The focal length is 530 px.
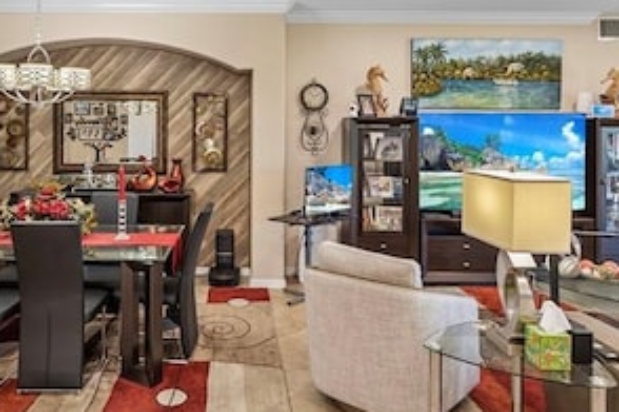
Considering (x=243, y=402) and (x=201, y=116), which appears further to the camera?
(x=201, y=116)

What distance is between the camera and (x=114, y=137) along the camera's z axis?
16.4 ft

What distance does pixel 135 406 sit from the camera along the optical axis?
2.88 meters

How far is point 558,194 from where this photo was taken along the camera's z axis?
89.9 inches

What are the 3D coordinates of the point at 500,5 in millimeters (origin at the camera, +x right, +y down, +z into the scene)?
(1725, -1904, 5015)

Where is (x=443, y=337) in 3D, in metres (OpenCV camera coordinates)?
(0.54, 0.54, 2.51)

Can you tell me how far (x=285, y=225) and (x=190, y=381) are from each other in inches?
86.7

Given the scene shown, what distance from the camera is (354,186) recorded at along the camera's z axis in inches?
197

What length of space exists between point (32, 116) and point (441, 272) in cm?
423

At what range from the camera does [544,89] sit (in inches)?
222

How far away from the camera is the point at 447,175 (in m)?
5.27

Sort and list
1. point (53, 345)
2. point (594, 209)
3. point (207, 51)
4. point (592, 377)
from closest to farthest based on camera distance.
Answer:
point (592, 377), point (53, 345), point (207, 51), point (594, 209)

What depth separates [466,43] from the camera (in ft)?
17.9

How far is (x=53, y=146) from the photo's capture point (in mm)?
4907

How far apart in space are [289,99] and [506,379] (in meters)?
3.04

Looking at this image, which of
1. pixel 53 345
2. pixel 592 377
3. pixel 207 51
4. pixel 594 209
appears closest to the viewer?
pixel 592 377

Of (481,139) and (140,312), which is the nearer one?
(140,312)

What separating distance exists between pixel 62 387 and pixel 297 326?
1785mm

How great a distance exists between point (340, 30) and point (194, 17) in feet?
5.03

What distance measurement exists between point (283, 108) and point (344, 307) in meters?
2.51

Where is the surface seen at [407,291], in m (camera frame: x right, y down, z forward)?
(0.43, 0.37, 2.66)

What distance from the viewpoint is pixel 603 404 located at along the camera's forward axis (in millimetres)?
2165
